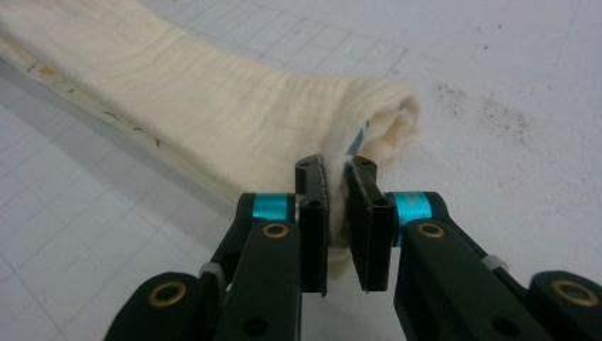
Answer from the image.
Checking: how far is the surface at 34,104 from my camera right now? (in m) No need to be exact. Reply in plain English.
Around 0.19 metres.

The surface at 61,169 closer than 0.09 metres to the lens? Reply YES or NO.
NO

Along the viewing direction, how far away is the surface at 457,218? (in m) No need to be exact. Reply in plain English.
Estimated at 0.12 metres.

